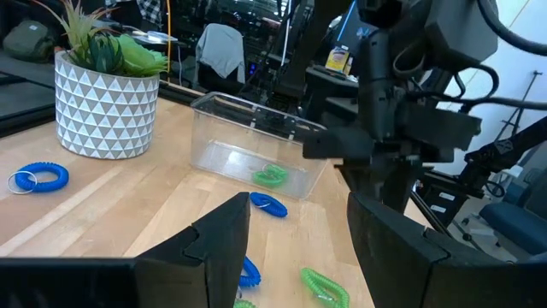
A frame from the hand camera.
### Which side of the potted plant is its far side from the gripper, left or right, as the camera sees it?
Left

### If this image were rotated 180 degrees, on which side of the potted plant would the blue coil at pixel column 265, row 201 be, left or right?
Left

### With a dark bar growing down from the image's top, would the potted plant stay uncovered longer than the blue coil?
No

### Ranked by vertical place in the image, with rank 1 nearest the top edge, which of the blue coil or the potted plant has the higher-numbered rank?
The blue coil

